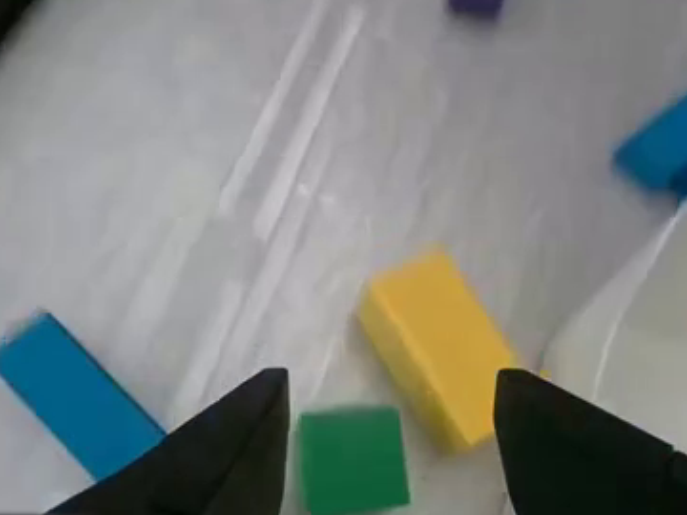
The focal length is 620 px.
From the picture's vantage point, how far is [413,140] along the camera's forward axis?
26.6 centimetres

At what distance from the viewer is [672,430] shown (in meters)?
0.224

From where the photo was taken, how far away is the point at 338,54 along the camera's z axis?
28.0cm

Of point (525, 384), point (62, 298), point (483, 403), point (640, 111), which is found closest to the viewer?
point (525, 384)

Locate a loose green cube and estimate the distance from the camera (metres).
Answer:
[352, 458], 0.178 metres

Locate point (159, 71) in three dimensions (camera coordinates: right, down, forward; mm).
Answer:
(-78, -78, 262)

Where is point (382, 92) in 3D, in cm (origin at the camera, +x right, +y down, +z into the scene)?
(1.7, -7.1, 27.4)

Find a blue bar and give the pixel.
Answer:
(73,395)

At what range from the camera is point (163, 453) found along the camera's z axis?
0.233 ft

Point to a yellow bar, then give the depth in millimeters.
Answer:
(436, 348), 195 millimeters

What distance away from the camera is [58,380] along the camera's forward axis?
0.189 meters

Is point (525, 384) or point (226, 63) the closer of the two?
point (525, 384)

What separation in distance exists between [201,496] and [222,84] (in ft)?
0.749

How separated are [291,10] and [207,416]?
24.4cm

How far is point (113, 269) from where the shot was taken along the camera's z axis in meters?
0.223

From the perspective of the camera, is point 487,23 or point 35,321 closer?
point 35,321

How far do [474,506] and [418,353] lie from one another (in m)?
0.059

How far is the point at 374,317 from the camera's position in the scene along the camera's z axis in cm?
20.5

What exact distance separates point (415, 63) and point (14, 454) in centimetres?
22.4

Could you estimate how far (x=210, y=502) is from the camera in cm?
6.2
